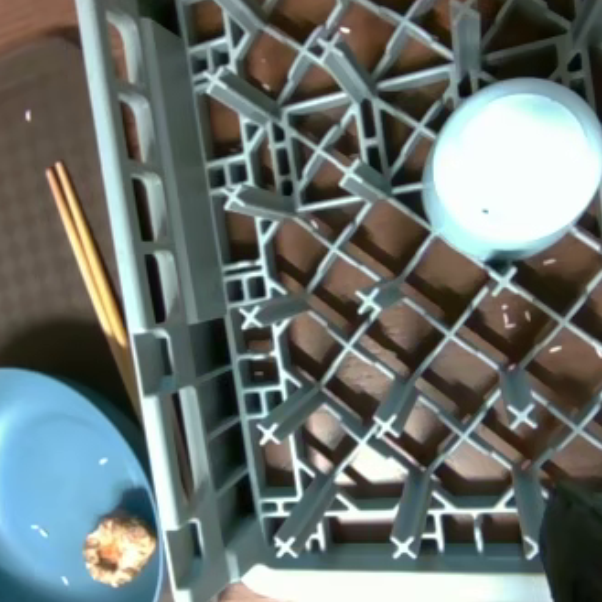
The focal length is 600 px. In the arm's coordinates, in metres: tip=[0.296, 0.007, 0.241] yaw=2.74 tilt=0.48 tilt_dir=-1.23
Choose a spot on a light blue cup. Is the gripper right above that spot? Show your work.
Light blue cup: at (515, 165)
Spot straight below the gripper: (415, 346)
Gap right in the image ≈ 0.043 m
Gap up in the image ≈ 0.079 m
Image right, in the arm's axes = (cos(yaw), sin(yaw)) = (cos(2.74), sin(2.74)) = (-0.920, 0.391)
Image up, in the arm's axes = (-sin(yaw), cos(yaw)) = (-0.391, -0.920)
Move = gap right · image right + gap up · image up = 0.043 · (-0.920, 0.391) + 0.079 · (-0.391, -0.920) = (-0.070, -0.056) m
Goal = tip + move = (0.296, 0.007) + (-0.070, -0.056) = (0.226, -0.049) m
Distance to move = √((-0.070)² + (-0.056)²) = 0.090 m
Lined up (within 0.02 m)? 0.090 ≥ 0.02, so no
